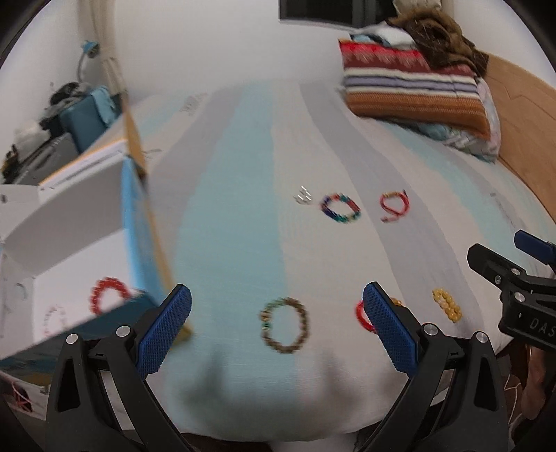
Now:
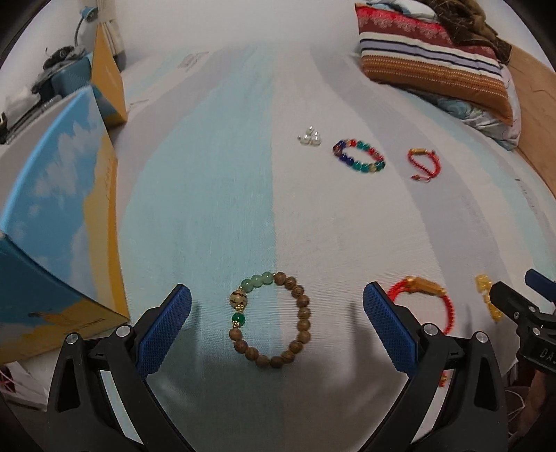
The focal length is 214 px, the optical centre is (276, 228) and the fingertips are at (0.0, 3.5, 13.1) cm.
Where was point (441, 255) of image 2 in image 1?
[402, 280]
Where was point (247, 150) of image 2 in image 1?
[259, 209]
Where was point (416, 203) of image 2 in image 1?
[383, 244]
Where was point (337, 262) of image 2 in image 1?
[327, 294]
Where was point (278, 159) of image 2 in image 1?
[282, 217]
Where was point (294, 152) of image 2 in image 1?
[292, 209]
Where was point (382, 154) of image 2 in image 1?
[358, 203]
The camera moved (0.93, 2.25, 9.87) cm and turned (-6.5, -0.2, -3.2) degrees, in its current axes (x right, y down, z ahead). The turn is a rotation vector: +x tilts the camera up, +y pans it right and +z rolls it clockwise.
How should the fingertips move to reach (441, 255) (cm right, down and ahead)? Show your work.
Same point in image 1: (402, 280)
Lens distortion: too large to triangulate
Depth by eye ≈ 15.7 cm
Right of the camera ≈ 15.7 cm
Down from the camera ≈ 2.5 cm
From the fingertips = (right, down, depth) - fingertips = (15.7, 2.5, 15.7) - (0.0, 3.5, 13.1) = (15.7, -1.0, 2.6) cm
Is that point where the fingertips would close? no
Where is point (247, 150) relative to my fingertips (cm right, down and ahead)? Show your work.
Same point in image 1: (259, 209)
Lens distortion: too large to triangulate
Depth by eye ≈ 22.9 cm
Right of the camera ≈ -3.2 cm
Down from the camera ≈ -8.8 cm
From the fingertips = (right, down, depth) - fingertips = (-3.2, -8.8, 22.9) - (0.0, 3.5, 13.1) = (-3.2, -12.3, 9.8) cm
Is that point where the fingertips would close? no
